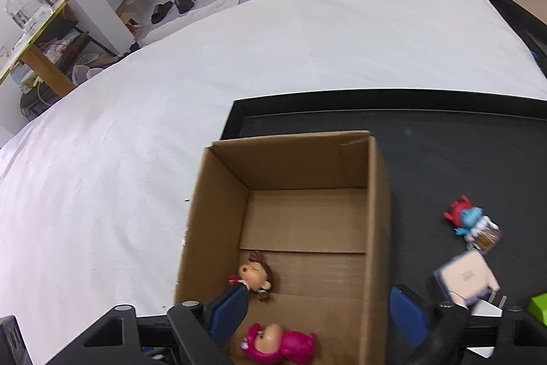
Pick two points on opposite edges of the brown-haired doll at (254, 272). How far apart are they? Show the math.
Physical size ≈ 3.6 cm
Endpoints: (241, 265), (273, 283)
Apparent size = sqrt((273 - 241)^2 + (283 - 265)^2) = 37 px
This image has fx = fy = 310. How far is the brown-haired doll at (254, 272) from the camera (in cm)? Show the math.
Distance = focal length * physical size / apparent size = 310 * 3.6 / 37 = 30.2 cm
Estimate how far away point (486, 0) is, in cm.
41.3
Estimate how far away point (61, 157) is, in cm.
53.7
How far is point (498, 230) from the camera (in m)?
0.265
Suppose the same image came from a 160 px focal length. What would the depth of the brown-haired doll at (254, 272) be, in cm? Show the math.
Distance = focal length * physical size / apparent size = 160 * 3.6 / 37 = 15.6 cm
